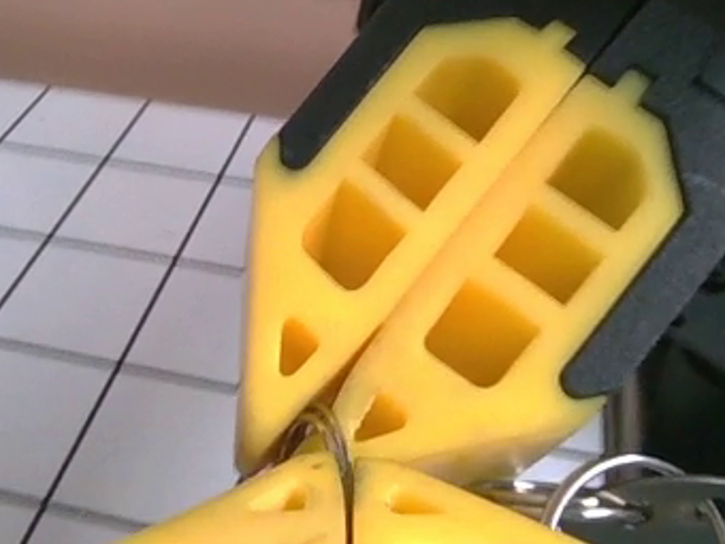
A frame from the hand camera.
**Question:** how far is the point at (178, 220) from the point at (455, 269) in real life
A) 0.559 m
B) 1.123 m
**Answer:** A

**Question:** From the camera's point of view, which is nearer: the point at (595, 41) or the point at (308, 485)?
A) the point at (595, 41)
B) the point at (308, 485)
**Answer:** B

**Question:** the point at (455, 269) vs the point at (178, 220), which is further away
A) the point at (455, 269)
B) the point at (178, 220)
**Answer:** B

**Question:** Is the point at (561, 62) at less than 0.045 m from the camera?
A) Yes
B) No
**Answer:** B

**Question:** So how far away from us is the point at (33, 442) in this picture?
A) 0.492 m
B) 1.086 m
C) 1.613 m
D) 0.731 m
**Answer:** A

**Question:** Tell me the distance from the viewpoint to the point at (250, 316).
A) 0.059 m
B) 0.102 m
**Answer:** B

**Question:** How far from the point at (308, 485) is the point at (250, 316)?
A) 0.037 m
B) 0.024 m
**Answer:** B

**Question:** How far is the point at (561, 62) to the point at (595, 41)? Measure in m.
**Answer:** 0.006 m

